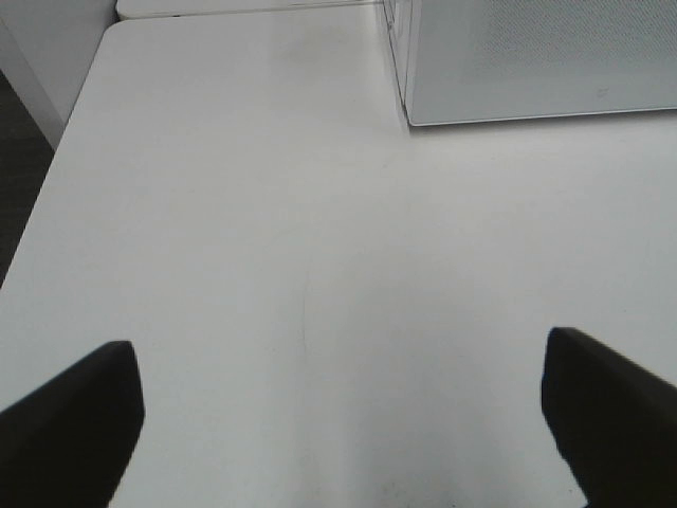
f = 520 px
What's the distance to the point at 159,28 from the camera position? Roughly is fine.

Roughly 27 inches.

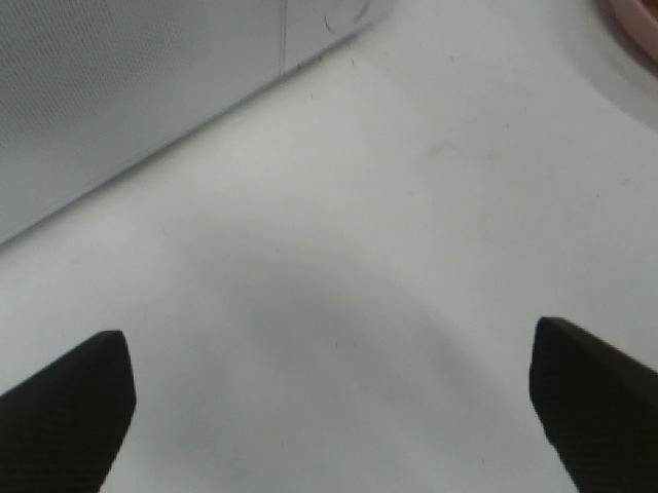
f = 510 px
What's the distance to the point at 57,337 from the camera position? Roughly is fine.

Roughly 9 inches.

